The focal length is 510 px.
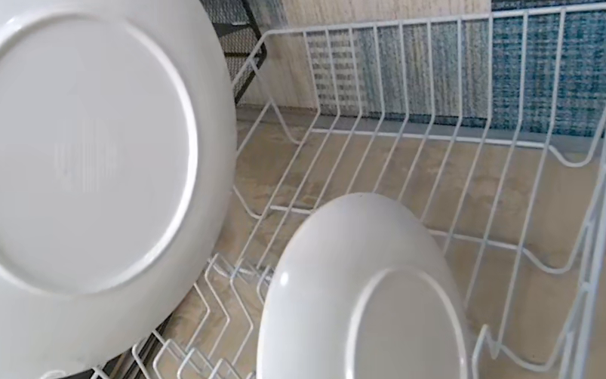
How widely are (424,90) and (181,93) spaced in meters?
0.422

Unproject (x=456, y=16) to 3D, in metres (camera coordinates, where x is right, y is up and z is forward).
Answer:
(0.136, 0.152, 0.529)

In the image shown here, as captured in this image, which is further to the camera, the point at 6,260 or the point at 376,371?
the point at 376,371

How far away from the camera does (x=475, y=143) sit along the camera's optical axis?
0.561 m

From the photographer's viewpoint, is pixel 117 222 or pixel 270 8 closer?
pixel 117 222

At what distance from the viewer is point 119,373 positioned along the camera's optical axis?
0.432 m

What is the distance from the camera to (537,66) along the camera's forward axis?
528 millimetres

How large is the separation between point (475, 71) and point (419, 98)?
2.60 inches

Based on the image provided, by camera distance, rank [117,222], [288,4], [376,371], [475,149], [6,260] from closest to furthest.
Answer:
[6,260] → [117,222] → [376,371] → [475,149] → [288,4]

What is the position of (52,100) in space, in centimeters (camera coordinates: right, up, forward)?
(-9.5, 3.2, 17.9)

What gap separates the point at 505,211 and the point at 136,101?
0.384 meters

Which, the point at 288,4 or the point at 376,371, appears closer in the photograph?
the point at 376,371

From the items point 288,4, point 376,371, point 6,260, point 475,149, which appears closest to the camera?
point 6,260

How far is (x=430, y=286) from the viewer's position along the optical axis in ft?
1.084

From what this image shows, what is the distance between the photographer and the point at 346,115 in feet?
2.137

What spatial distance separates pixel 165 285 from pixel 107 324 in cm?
3.0

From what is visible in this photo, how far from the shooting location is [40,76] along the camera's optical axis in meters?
0.176

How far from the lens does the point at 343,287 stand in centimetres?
27.8

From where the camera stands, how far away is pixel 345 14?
57.7 cm

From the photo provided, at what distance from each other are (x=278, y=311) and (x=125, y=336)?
8.1 centimetres

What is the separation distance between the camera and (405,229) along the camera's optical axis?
32.4 centimetres

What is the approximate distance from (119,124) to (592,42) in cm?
44.0

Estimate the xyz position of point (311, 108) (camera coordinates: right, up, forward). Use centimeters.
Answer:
(0.4, 9.7, 68.1)
